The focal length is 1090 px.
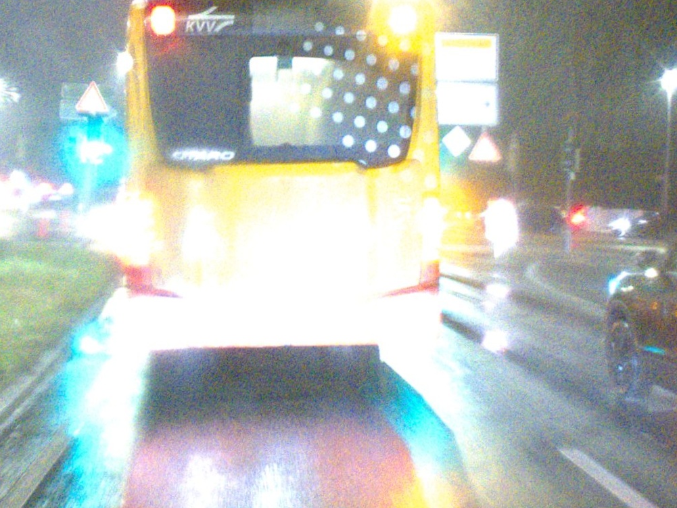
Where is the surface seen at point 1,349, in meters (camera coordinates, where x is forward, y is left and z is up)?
(10.04, 3.13, -0.84)

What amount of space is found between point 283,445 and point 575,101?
59.8 feet

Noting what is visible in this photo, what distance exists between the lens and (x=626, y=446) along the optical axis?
6972mm

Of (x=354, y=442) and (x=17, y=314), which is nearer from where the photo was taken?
(x=354, y=442)

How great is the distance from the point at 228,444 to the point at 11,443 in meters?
1.73

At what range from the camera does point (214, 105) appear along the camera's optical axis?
8015 millimetres

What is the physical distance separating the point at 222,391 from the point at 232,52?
99.3 inches

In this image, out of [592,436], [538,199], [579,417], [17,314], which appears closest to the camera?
[592,436]

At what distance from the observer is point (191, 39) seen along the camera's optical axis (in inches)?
313

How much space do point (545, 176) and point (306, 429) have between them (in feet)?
58.8

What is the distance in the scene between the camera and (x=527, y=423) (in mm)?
7608

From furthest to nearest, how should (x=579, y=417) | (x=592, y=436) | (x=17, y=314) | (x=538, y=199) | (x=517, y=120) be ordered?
(x=517, y=120) > (x=538, y=199) > (x=17, y=314) > (x=579, y=417) > (x=592, y=436)

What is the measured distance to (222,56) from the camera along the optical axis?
797 cm

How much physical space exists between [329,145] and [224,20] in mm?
1169

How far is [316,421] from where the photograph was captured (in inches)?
310

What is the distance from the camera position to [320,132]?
26.6 feet

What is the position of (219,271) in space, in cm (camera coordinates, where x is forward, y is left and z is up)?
(806, 88, -13)

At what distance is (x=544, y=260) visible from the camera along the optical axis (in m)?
25.7

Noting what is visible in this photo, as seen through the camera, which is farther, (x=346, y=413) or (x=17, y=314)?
(x=17, y=314)

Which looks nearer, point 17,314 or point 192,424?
point 192,424

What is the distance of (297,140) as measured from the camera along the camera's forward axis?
809cm

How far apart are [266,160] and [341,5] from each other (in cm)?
124

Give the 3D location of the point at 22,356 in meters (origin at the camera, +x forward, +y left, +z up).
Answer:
(9.75, 2.84, -0.88)
